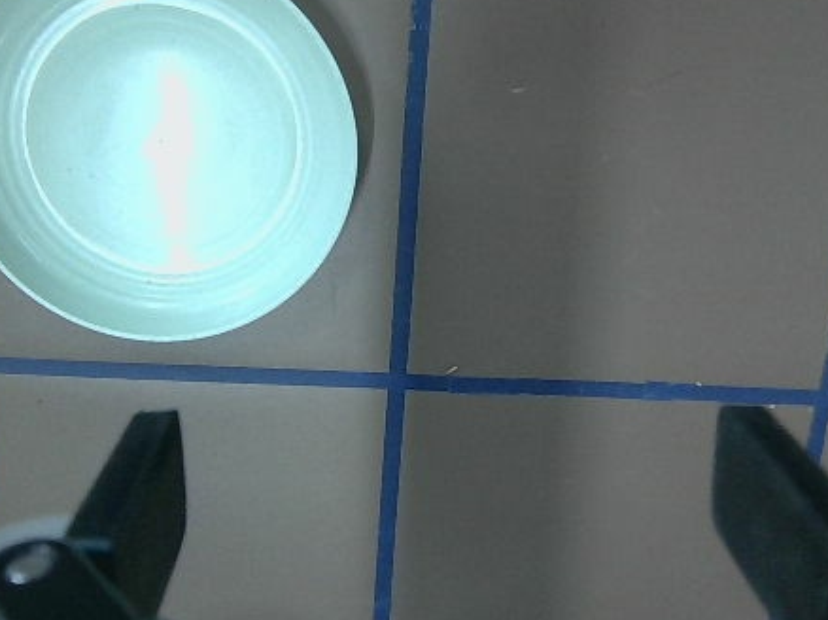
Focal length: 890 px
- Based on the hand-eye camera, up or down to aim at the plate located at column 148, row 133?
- up
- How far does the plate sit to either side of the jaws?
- 0.136 m left
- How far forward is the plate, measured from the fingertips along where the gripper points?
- 0.291 m
